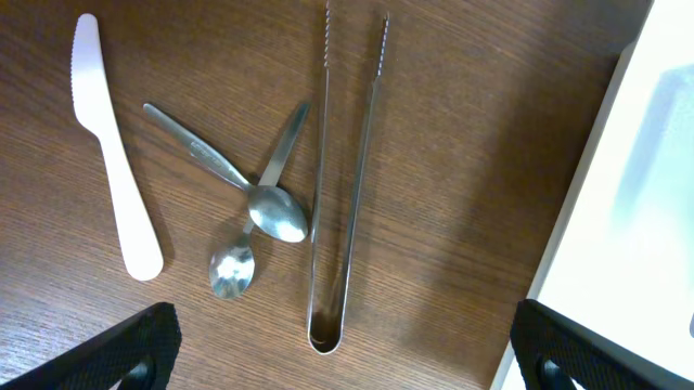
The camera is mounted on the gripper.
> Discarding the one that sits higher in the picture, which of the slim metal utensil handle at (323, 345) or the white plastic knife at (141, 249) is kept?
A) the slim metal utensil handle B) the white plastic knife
A) the slim metal utensil handle
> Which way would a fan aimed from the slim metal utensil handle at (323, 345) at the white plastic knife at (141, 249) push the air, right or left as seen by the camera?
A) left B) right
A) left
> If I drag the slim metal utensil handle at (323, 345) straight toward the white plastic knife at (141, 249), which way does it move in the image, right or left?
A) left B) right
A) left
